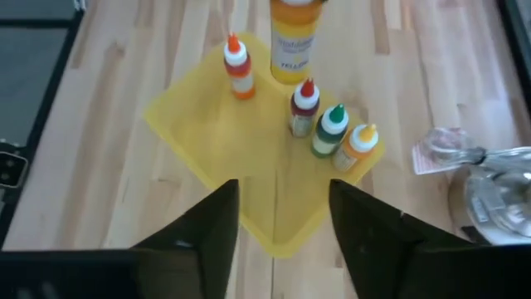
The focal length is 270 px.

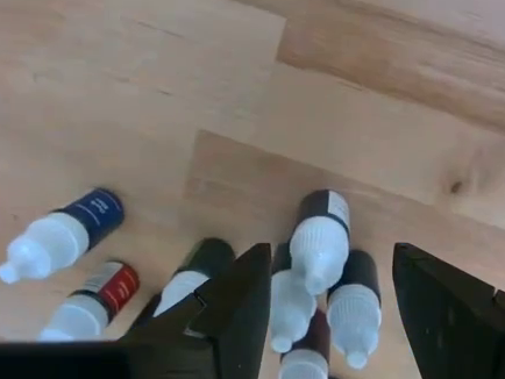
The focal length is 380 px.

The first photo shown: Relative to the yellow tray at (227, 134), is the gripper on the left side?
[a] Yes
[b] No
b
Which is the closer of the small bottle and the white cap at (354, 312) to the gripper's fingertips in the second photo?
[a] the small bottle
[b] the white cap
b
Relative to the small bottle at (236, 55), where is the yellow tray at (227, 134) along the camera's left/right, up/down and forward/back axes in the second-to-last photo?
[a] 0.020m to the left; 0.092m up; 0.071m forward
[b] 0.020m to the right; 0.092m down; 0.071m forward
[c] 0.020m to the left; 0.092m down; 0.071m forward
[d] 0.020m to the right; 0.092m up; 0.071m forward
c
